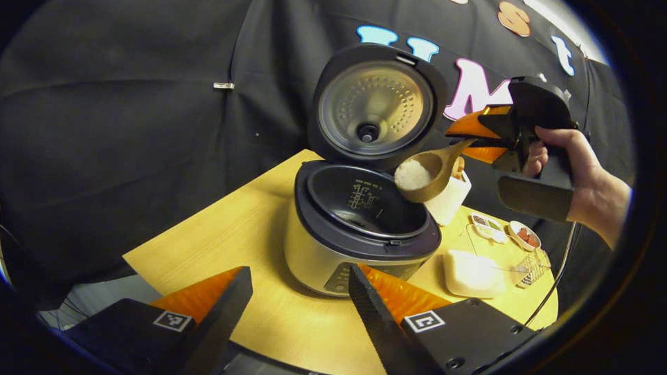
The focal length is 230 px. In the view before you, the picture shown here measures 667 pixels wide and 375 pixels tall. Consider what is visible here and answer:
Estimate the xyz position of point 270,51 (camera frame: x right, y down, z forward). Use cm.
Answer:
(-24.6, -65.0, 74.0)

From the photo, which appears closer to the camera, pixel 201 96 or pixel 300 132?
pixel 201 96

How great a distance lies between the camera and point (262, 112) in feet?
2.760

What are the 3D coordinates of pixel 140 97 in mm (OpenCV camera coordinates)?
(-569, -298, 420)

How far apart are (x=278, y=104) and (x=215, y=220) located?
64.1 centimetres

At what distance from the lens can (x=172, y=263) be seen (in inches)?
10.39

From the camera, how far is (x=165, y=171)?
0.641 m

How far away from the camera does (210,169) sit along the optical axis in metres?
0.880

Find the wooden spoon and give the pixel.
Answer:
(427, 175)

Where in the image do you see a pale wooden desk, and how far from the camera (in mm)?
(246, 241), 376 mm

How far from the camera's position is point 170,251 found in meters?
0.282

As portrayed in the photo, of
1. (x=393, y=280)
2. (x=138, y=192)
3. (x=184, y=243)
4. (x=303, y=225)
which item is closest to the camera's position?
(x=393, y=280)

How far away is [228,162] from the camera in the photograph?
35.69 inches

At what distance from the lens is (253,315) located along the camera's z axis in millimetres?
247

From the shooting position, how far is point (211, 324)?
6.9 cm

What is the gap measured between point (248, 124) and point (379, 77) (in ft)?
2.363

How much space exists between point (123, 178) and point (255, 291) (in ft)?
2.006

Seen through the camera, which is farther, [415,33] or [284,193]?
[415,33]

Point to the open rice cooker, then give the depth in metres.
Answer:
(357, 227), 0.257 metres

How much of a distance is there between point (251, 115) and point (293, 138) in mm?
217
